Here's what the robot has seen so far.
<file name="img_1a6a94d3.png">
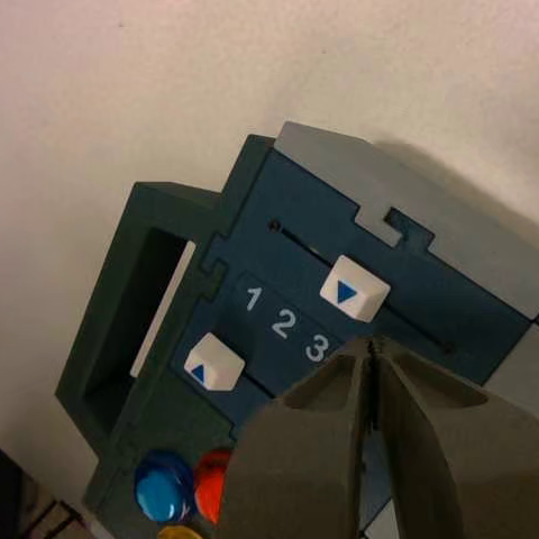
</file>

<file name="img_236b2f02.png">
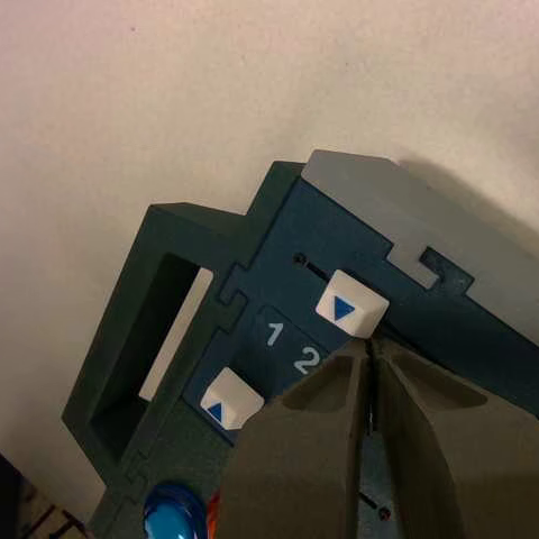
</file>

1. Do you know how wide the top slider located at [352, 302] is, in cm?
2
